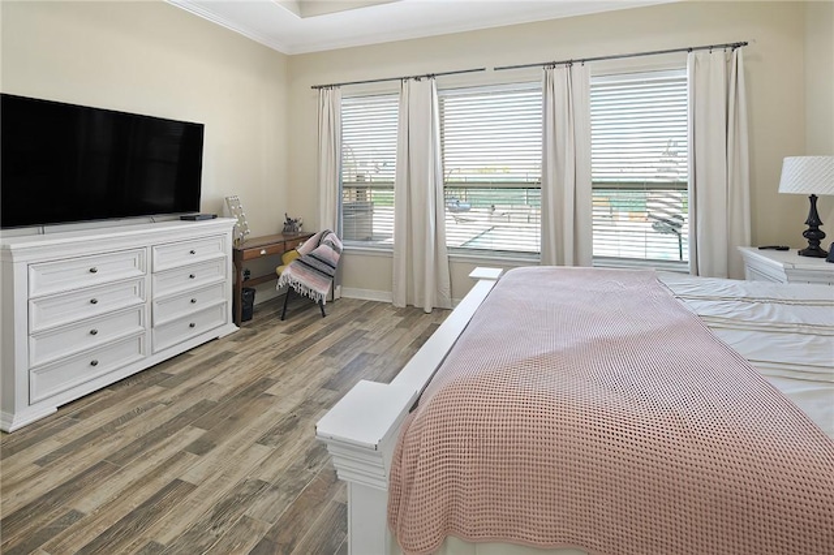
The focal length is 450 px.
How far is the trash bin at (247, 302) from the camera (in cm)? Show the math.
Opposite edges: (249, 287), (247, 321)
Physical size ≈ 31.5 cm
Apparent size = √((249 - 247)² + (321 - 287)²) = 34 px
Depth = focal length × physical size / apparent size = 450 × 31.5 / 34 = 416.9 cm
